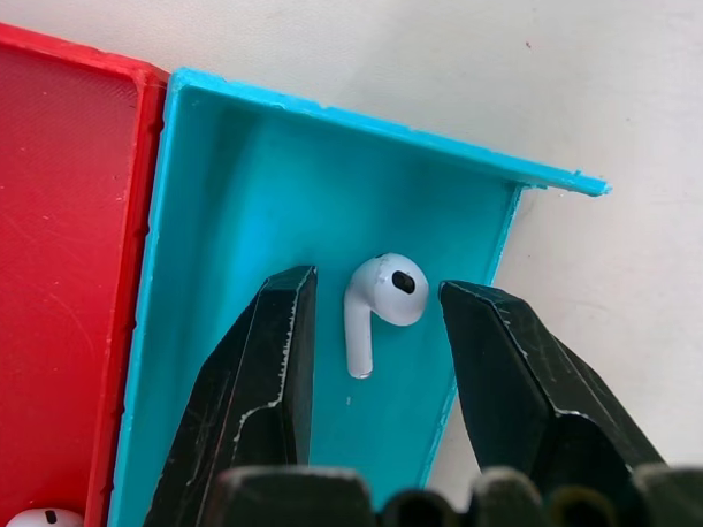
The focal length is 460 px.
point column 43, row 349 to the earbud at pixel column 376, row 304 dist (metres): 0.079
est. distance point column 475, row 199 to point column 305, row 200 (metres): 0.040
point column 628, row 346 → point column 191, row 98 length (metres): 0.124
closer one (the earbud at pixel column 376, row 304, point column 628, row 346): earbud at pixel column 376, row 304
